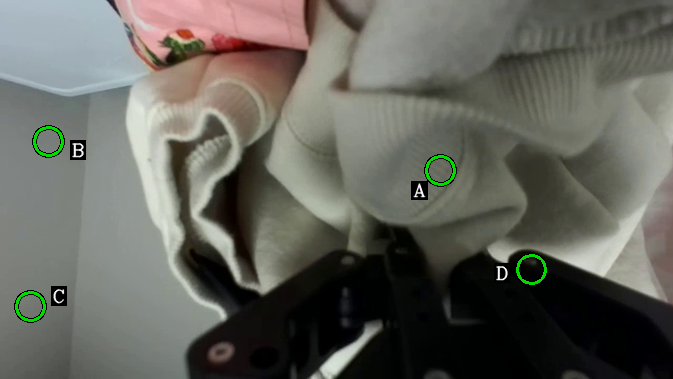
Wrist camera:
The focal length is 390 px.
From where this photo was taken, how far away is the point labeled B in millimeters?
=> 918
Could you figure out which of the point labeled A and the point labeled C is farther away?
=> point labeled C
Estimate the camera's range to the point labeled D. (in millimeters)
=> 116
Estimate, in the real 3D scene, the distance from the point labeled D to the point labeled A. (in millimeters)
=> 41
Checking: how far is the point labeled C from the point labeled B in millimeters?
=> 383
